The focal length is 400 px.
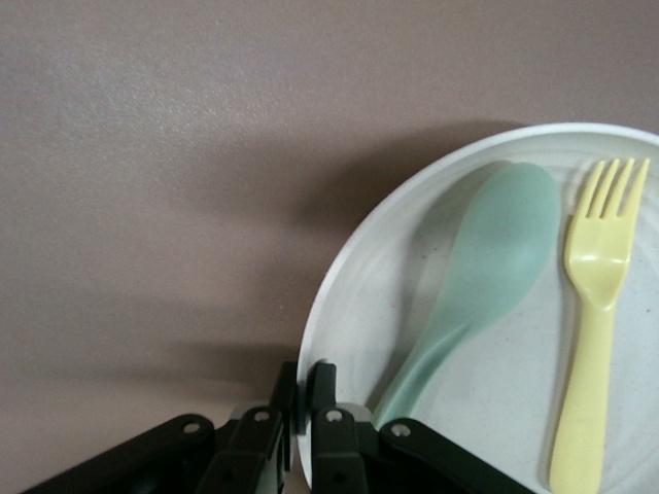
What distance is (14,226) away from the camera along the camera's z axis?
0.149 m

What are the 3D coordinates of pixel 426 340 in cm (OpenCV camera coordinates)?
(3.7, 3.5, 15.8)

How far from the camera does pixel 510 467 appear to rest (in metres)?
0.184

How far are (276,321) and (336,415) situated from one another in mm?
55

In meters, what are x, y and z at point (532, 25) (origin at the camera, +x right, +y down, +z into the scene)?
(0.074, -0.084, 0.146)

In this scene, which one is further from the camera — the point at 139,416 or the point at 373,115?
the point at 139,416

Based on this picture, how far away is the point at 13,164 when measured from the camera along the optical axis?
0.144m

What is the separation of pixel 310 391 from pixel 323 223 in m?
0.063

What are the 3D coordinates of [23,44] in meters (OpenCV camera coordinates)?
(-0.105, -0.070, 0.135)

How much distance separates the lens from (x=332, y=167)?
6.01 inches

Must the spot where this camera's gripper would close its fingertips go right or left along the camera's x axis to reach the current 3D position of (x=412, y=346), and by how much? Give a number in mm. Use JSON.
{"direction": "right", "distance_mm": 43}

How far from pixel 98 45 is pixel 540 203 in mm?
164

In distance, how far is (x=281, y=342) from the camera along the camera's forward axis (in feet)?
0.550

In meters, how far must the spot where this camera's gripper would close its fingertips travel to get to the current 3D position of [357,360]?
0.027

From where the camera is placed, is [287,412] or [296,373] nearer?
[287,412]

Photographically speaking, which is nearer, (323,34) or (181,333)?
(323,34)

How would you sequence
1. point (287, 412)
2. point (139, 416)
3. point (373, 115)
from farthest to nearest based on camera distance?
point (139, 416) → point (373, 115) → point (287, 412)

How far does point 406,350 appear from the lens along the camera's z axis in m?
0.166

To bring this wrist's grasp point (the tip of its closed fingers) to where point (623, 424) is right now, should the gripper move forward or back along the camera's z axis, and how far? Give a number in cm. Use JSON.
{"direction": "forward", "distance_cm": 1.9}

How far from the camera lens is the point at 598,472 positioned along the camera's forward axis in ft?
0.591

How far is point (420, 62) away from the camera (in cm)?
14.6

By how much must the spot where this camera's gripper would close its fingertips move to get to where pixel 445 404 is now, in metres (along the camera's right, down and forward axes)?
(0.060, 0.005, 0.010)

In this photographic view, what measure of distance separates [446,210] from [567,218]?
0.050m

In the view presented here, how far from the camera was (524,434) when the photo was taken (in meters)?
0.180

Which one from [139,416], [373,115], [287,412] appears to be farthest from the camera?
[139,416]

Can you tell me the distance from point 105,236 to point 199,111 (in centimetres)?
6.0

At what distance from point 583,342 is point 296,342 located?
12.1cm
